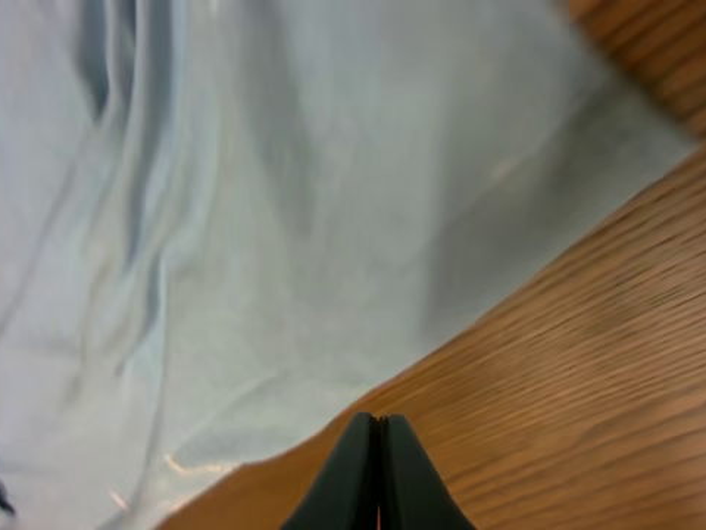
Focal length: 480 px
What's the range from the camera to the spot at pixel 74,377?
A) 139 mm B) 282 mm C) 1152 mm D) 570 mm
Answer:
B)
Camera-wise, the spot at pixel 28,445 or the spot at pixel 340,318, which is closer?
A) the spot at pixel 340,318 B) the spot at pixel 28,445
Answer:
A)
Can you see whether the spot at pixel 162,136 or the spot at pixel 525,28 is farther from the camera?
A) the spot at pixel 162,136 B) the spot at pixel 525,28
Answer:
A)
